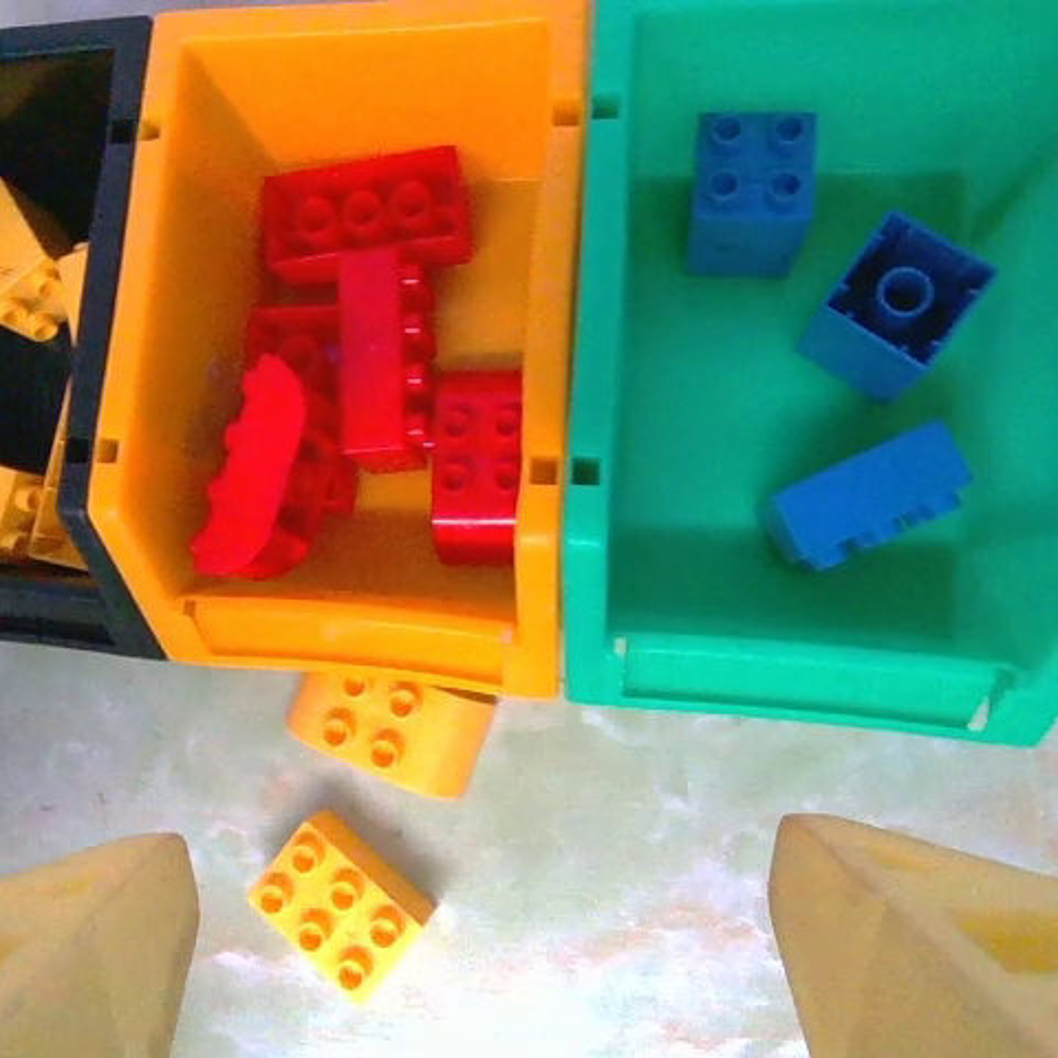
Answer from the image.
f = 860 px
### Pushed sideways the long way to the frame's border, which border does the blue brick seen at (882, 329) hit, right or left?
Left.

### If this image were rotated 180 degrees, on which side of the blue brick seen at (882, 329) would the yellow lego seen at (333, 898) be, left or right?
Right.

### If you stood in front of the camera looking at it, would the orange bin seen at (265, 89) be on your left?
No.

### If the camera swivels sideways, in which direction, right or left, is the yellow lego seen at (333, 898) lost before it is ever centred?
Right.

